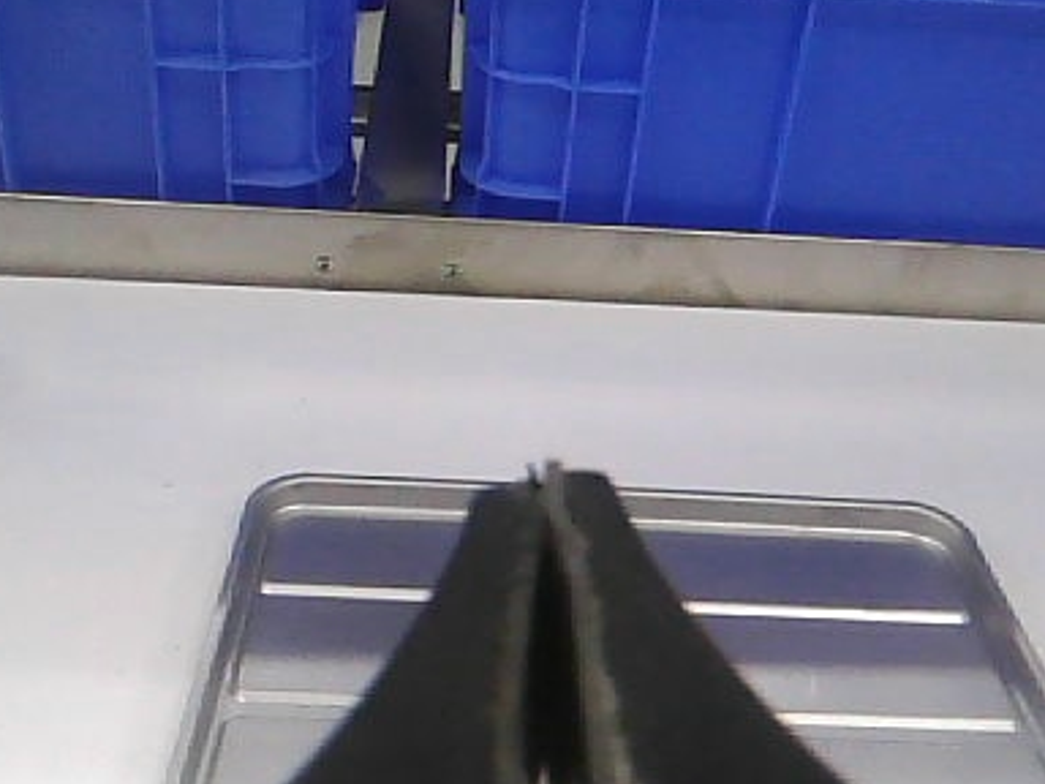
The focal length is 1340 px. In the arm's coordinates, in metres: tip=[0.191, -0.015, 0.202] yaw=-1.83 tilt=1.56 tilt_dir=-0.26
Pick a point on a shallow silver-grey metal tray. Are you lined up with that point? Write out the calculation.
Shallow silver-grey metal tray: at (864, 613)
Where the gripper would land if lowered vertically: below the image
Error right in the image: about 0.110 m
Error up in the image: about 0.249 m
Image right, in the arm's axes = (cos(yaw), sin(yaw)) = (cos(-1.83), sin(-1.83)) = (-0.256, -0.967)
Image up, in the arm's axes = (-sin(yaw), cos(yaw)) = (0.967, -0.256)
Move = error right * image right + error up * image up = 0.110 * (-0.256, -0.967) + 0.249 * (0.967, -0.256) = (0.213, -0.170) m
Target = tip + move = (0.191, -0.015) + (0.213, -0.170) = (0.404, -0.185) m
Length of the move = sqrt(0.213^2 + (-0.170)^2) = 0.273 m
Lined up (within 0.02 m)? 0.273 >= 0.02, so no
